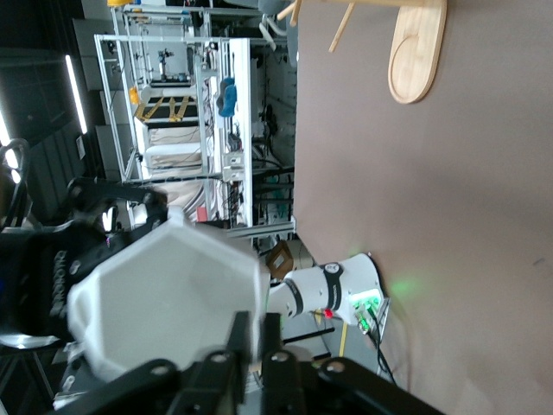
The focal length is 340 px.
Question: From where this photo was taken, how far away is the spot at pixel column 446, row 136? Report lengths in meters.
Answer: 0.630 meters

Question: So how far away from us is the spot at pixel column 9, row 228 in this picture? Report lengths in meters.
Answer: 0.245 meters

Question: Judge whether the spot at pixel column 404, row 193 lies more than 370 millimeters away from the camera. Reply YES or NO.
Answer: YES

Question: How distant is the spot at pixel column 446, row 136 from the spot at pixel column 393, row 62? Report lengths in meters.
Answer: 0.233 meters

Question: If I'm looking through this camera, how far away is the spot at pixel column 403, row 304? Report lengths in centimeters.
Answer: 82.5 centimeters

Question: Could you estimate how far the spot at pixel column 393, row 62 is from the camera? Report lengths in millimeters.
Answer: 748 millimeters

